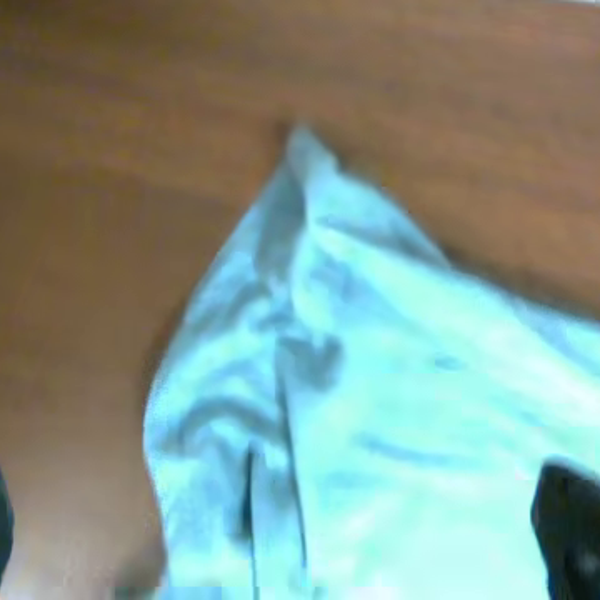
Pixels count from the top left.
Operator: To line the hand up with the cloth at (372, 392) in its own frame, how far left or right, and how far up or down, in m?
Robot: 0.052 m right, 0.100 m down.
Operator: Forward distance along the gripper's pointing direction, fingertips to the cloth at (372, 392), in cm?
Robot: 17.0 cm.
